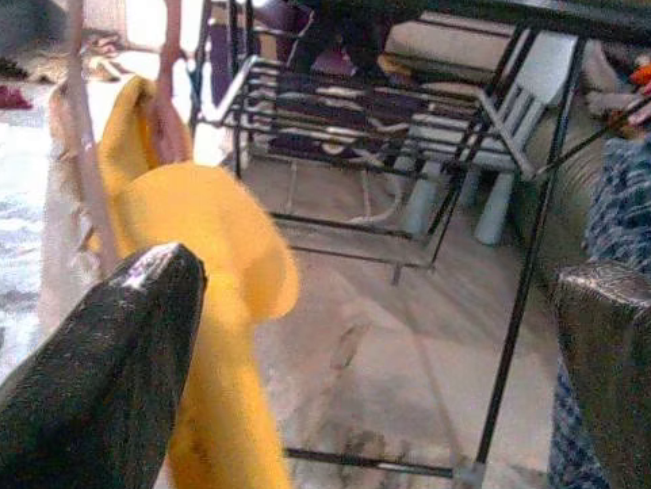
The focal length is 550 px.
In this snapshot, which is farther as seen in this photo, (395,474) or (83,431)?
(395,474)

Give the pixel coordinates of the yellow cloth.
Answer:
(210,381)

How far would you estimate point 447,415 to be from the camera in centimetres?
106.3

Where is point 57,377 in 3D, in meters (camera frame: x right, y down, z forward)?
(-0.030, 0.015, 0.061)

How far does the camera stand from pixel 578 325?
0.094 m

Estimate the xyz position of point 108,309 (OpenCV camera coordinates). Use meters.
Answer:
(-0.029, 0.009, 0.072)

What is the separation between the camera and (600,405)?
0.289 ft

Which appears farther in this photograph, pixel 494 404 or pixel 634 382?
pixel 494 404

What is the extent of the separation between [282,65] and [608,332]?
118.6 centimetres

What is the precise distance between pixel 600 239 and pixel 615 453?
36.5 centimetres

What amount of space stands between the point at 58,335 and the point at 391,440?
102.2cm

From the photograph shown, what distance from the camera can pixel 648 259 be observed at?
1.164 ft

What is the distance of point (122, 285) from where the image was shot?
7.8 cm

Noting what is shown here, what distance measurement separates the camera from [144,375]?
7.1cm

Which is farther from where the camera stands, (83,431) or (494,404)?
(494,404)

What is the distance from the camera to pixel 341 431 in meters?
1.009

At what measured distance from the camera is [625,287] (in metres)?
0.085

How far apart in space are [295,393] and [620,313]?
1.019 metres
